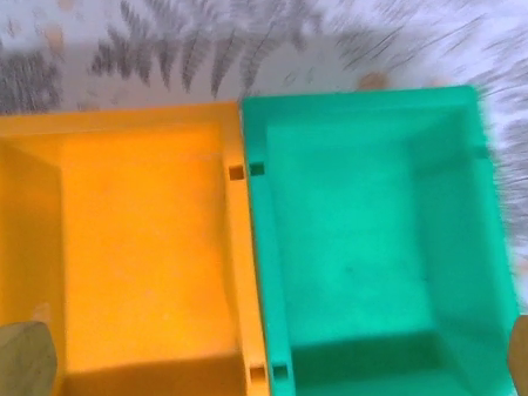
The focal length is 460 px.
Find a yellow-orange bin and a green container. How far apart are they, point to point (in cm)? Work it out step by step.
Yellow-orange bin: pixel (112, 229), depth ≈ 27.4 cm
Green container: pixel (388, 294), depth ≈ 28.3 cm
Gap across the image ≈ 17.4 cm
Depth gap = 28.3 - 27.4 = 0.9 cm
Total distance = sqrt(gap across the image^2 + depth gap^2) = sqrt(17.4^2 + 0.9^2) = 17.4 cm
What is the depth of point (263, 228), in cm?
20.7
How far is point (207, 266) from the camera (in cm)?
27.6
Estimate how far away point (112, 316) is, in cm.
26.5
